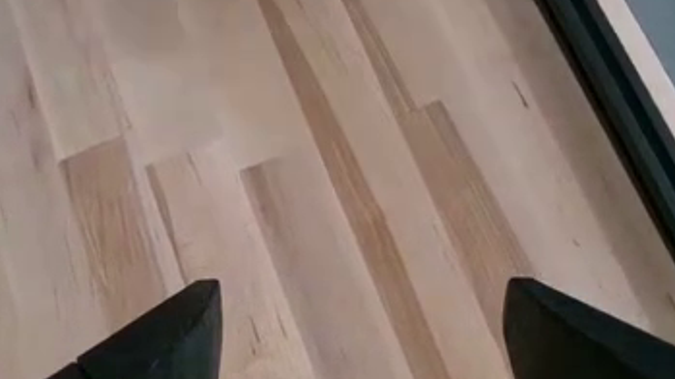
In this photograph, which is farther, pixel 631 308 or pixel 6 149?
pixel 6 149

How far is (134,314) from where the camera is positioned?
1.037ft

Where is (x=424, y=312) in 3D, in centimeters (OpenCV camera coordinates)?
(4.3, 6.1, 31.3)

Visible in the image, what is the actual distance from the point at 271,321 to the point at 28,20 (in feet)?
0.74

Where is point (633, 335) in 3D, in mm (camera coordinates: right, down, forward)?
(39, 19, 83)

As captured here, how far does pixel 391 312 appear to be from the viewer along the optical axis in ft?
1.03

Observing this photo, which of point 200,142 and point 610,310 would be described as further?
point 200,142

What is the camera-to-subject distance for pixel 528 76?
13.31 inches

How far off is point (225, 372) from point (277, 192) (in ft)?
0.31

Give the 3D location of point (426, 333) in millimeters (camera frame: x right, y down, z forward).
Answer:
(44, 71, 310)

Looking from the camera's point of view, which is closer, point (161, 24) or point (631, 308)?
point (631, 308)

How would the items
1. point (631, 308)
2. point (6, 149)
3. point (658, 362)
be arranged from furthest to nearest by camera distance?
point (6, 149), point (631, 308), point (658, 362)

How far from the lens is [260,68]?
34.5 centimetres

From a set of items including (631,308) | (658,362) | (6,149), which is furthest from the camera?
(6,149)

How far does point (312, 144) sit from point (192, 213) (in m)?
0.07

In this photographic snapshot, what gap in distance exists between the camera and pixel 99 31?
35.3 centimetres

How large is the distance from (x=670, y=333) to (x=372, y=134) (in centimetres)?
17.5

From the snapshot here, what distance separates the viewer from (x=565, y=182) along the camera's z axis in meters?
0.33

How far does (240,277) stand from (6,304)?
0.12 metres

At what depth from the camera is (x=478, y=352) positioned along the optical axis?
0.31 meters

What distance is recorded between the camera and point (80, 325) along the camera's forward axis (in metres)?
0.32

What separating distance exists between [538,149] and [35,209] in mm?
269

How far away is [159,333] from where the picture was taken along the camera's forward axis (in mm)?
80
